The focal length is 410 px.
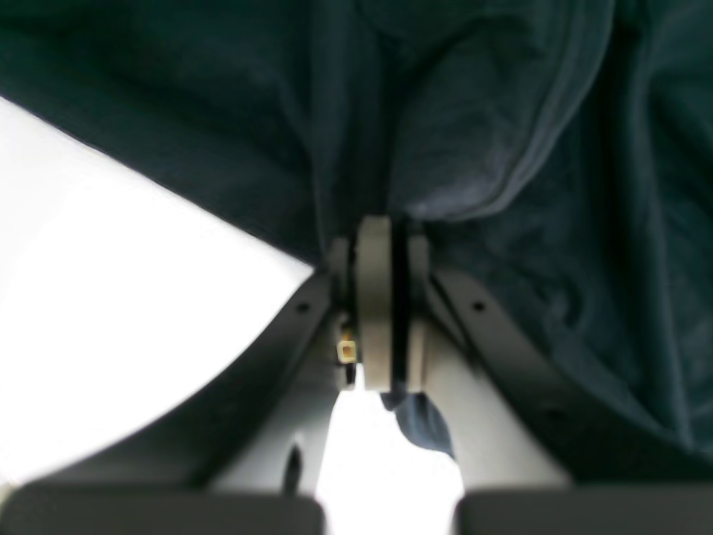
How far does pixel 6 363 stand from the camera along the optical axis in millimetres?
231

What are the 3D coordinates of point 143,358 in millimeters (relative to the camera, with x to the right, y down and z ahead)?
(-110, 48, 223)

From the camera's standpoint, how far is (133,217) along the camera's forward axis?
21.9 cm

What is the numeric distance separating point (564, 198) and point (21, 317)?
10.92 inches

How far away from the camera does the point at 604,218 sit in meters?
0.162

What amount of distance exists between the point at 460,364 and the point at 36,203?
0.245 meters

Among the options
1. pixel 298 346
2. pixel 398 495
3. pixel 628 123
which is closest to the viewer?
pixel 298 346

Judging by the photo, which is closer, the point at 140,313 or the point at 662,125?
the point at 662,125

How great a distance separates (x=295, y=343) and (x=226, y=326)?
0.154 metres

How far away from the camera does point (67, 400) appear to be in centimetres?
22.8

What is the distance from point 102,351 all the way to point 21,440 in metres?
0.068

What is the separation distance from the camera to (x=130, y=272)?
221 millimetres

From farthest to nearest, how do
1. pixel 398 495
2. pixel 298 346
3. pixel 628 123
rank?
pixel 398 495
pixel 628 123
pixel 298 346

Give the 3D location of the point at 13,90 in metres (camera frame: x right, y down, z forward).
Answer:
(-0.162, -0.084, 0.205)

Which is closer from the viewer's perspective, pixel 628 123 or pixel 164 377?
pixel 628 123

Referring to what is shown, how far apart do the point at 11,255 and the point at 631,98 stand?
30.6 cm

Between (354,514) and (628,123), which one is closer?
(628,123)

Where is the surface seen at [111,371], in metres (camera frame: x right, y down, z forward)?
(-0.128, 0.055, 0.225)

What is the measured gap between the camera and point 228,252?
215 mm

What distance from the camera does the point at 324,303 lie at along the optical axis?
8.7cm

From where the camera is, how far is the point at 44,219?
22.6 centimetres

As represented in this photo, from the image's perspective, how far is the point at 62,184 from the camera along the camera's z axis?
0.223 metres

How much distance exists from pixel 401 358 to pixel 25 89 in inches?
8.73
